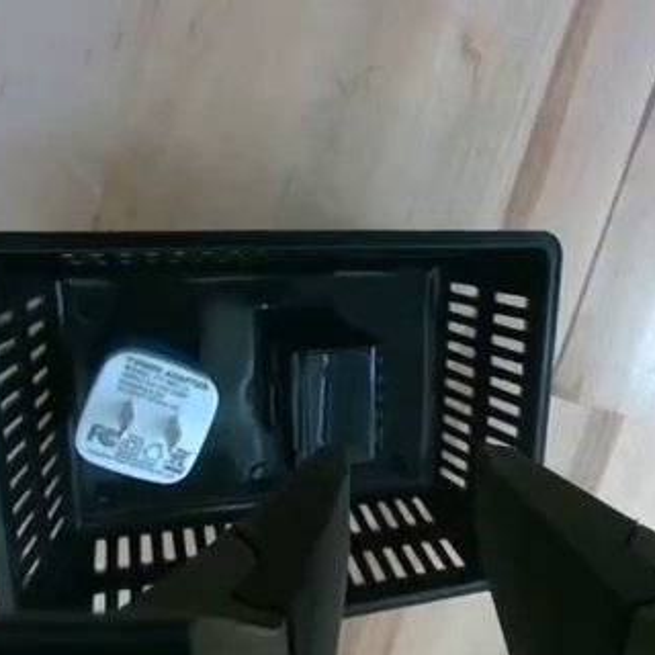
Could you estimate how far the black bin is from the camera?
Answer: about 16.1 cm
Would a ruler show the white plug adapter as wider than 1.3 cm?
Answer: yep
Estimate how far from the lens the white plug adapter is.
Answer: about 17.9 cm
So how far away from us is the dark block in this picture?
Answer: about 21.3 cm
